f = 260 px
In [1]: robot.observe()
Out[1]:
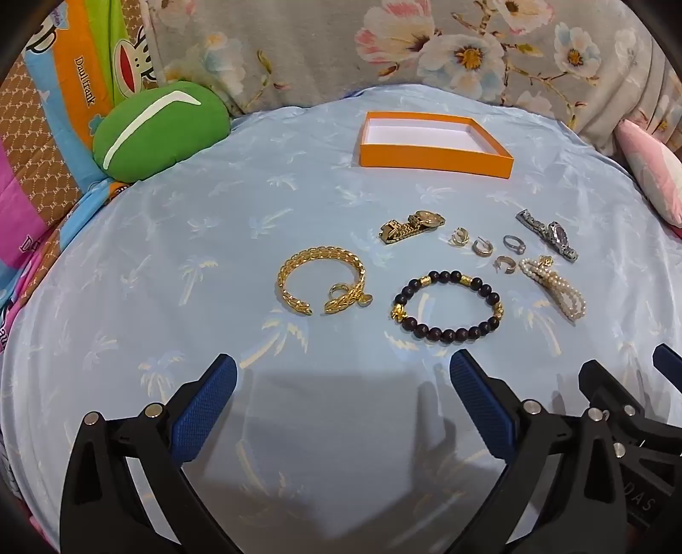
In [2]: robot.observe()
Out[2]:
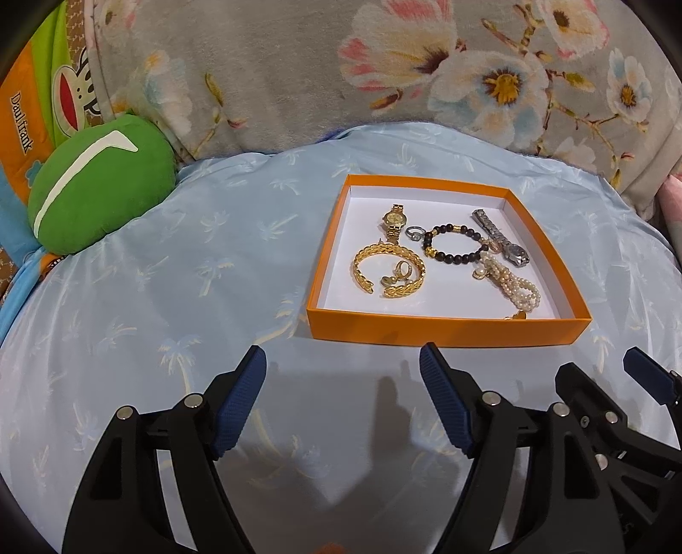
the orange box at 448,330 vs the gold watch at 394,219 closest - the orange box
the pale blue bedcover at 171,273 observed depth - 223 mm
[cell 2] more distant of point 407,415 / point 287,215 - point 287,215
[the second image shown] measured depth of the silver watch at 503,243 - 227 mm
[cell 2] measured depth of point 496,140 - 353 mm
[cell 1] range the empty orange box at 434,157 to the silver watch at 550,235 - 168 mm
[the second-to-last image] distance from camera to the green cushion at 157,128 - 403 mm
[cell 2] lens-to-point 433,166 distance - 312 mm
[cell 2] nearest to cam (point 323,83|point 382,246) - point 382,246
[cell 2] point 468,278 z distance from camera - 204 mm
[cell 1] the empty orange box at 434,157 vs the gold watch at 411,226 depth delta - 73 mm
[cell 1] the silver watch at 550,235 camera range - 185 mm
